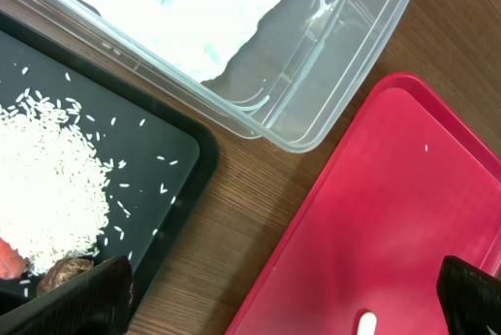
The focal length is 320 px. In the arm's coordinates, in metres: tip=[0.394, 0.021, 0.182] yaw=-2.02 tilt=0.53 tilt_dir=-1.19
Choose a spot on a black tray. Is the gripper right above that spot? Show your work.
Black tray: pixel (15, 48)
Going straight down, the gripper lands at: (207, 185)
Offset right in the picture ≈ -0.130 m
Offset up in the picture ≈ 0.101 m
Picture right, in the arm's axes = (cos(yaw), sin(yaw)) = (cos(-2.02), sin(-2.02)) = (-0.434, -0.901)
Picture up, in the arm's axes = (-sin(yaw), cos(yaw)) = (0.901, -0.434)
Move = offset right × picture right + offset up × picture up = -0.130 × (-0.434, -0.901) + 0.101 × (0.901, -0.434) = (0.147, 0.073) m
Target = tip + move = (0.394, 0.021) + (0.147, 0.073) = (0.541, 0.094) m
Length of the move = √(0.147² + 0.073²) = 0.164 m
Lined up (within 0.02 m)? 0.164 ≥ 0.02, so no
